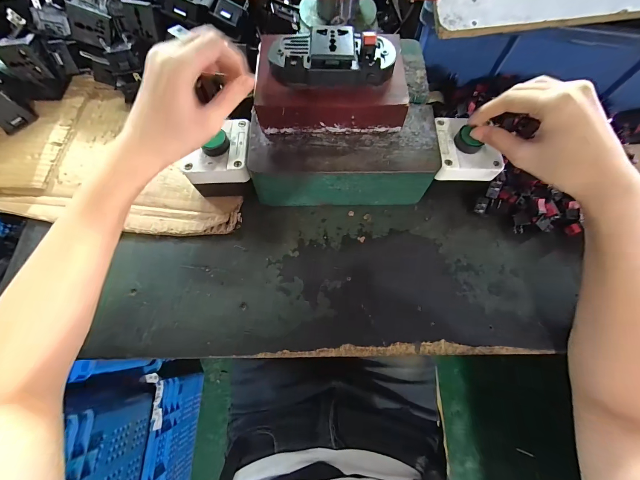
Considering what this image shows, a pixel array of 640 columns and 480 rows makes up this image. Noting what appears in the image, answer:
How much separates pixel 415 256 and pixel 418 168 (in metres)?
0.099

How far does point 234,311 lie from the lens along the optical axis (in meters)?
0.293

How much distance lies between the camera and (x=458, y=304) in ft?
0.965

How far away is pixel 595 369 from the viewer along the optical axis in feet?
0.830

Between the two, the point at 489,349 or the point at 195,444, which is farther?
the point at 195,444

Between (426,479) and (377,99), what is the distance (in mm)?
416

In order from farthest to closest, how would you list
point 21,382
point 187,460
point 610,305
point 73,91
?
point 187,460 > point 73,91 > point 610,305 > point 21,382

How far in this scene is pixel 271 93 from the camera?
0.260 metres

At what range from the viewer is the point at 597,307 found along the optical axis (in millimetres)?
245

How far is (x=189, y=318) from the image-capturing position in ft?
0.952

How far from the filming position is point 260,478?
34.0cm

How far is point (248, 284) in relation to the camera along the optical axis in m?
0.303

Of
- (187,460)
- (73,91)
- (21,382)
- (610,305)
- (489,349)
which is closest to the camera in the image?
(21,382)

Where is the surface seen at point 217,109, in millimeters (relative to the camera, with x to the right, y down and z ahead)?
(-83, -106, 229)

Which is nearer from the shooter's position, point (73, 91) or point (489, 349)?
point (489, 349)

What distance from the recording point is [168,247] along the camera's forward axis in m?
0.315

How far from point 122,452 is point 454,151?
0.773 metres

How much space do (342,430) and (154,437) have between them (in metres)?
0.516

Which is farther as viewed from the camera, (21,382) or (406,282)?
(406,282)

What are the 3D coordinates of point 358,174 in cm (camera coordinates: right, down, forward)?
(3.9, -6.6, 28.2)

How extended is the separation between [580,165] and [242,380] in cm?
45.6

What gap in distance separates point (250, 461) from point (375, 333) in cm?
24.1

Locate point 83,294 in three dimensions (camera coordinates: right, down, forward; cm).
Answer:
(-18.9, 4.3, 22.6)
